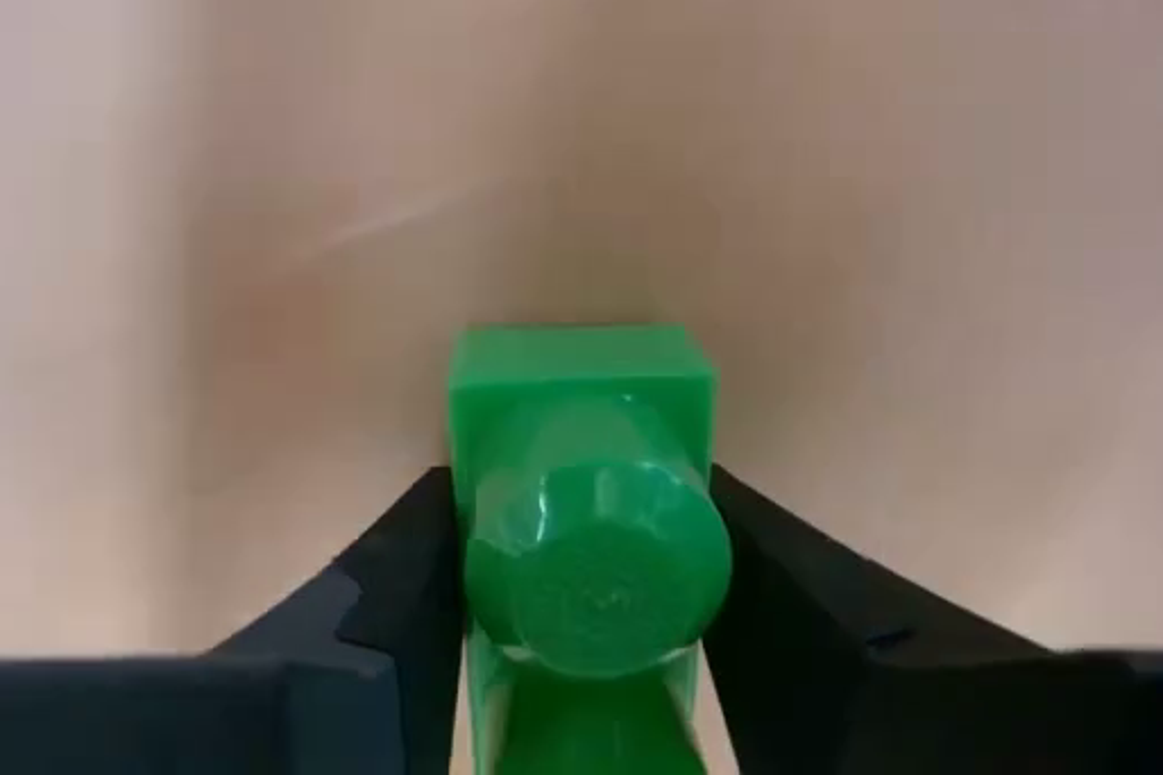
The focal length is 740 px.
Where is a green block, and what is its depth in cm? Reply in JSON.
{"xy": [576, 504], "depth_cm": 7.0}
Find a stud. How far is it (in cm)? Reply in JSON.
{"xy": [592, 554], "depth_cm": 7.0}
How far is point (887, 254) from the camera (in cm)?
11.5
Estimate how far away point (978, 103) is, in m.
0.107
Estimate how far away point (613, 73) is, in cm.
10.3
